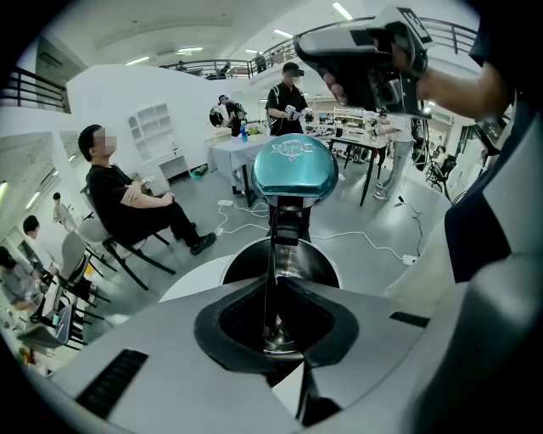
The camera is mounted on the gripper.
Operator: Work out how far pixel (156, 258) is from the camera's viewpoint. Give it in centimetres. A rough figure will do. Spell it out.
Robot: one hundred twenty-three centimetres
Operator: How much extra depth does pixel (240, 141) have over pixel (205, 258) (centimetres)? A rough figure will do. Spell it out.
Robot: twenty centimetres
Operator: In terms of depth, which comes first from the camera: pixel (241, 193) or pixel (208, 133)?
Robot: pixel (241, 193)
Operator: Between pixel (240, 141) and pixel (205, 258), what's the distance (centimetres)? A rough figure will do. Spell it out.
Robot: one hundred forty centimetres
